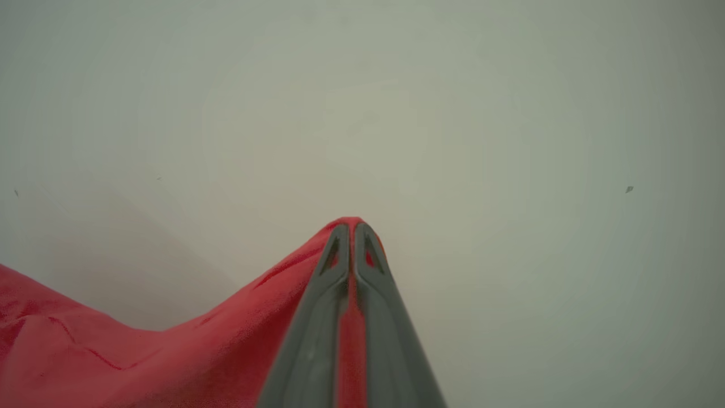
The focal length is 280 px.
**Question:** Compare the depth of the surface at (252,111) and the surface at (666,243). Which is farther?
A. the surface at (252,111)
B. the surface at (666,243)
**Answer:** A

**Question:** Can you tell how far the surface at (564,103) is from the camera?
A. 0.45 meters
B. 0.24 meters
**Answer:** B

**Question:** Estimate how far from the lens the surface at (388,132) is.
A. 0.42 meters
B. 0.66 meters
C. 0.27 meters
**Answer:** C

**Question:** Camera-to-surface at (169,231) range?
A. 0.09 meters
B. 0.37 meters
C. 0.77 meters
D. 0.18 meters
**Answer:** B

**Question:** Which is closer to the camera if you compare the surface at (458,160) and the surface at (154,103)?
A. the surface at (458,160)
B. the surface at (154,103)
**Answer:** A

